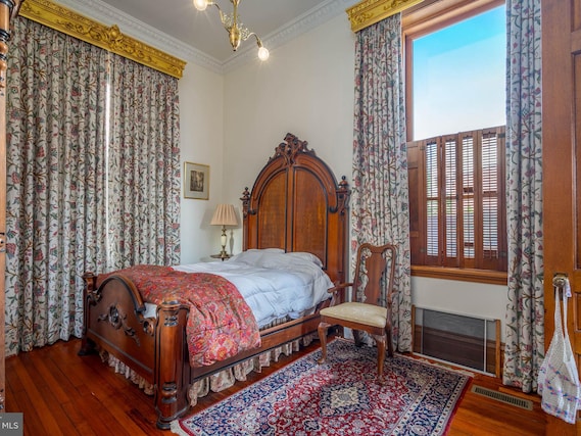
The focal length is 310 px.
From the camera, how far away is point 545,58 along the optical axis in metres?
1.66

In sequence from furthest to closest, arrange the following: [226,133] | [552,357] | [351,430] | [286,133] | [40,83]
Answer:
1. [226,133]
2. [286,133]
3. [40,83]
4. [351,430]
5. [552,357]

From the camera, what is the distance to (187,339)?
1936 mm

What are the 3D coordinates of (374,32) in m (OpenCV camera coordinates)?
(0.85, -1.91, 3.24)

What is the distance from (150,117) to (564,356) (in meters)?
4.37

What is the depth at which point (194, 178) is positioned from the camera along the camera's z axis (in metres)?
4.56

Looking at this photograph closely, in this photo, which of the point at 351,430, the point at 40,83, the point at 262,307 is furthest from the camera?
the point at 40,83

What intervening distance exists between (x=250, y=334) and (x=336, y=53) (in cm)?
319

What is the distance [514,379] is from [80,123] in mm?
4619

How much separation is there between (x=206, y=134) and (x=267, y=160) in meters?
1.13

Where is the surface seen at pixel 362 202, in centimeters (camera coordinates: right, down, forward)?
(75, -16, 329)

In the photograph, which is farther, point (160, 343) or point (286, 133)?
point (286, 133)

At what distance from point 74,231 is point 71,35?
2.08 metres

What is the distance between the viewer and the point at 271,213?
4180 mm

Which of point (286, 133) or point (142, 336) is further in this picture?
point (286, 133)

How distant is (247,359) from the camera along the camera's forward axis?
2.39 m

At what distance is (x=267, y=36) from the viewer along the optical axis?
425 cm

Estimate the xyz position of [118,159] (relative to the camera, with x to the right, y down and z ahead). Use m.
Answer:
(-2.02, -0.68, 3.60)

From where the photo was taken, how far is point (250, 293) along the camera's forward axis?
2.47 metres

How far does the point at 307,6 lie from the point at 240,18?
0.84 metres

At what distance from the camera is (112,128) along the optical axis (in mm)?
3572

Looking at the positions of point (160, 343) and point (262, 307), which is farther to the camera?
point (262, 307)

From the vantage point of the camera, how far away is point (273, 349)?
266 cm
